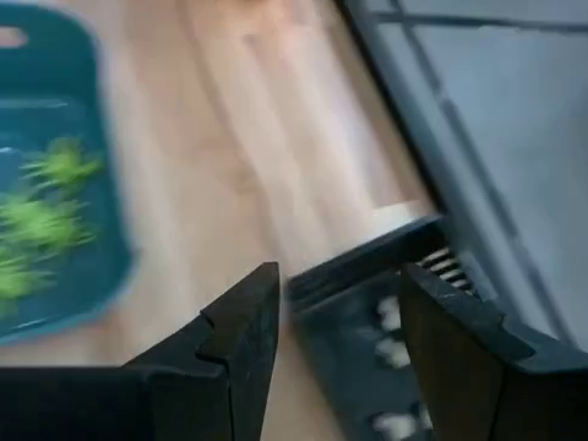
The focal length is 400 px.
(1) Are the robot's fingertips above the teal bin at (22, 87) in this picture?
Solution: no
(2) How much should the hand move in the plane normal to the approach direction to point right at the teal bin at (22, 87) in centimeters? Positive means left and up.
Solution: [16.8, 4.6]
